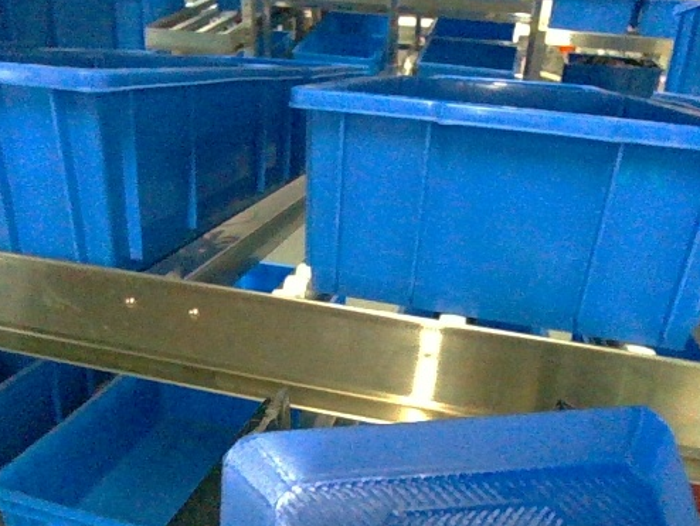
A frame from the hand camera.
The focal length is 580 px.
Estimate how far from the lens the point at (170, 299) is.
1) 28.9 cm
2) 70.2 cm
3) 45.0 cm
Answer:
3
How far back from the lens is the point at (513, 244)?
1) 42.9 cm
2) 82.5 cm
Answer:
1
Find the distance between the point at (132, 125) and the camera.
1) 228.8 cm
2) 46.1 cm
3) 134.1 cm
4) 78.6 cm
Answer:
2
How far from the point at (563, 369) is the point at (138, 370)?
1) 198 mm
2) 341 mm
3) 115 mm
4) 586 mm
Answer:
2
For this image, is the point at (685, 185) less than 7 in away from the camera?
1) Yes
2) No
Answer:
2
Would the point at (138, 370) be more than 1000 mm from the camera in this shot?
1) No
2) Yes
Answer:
1
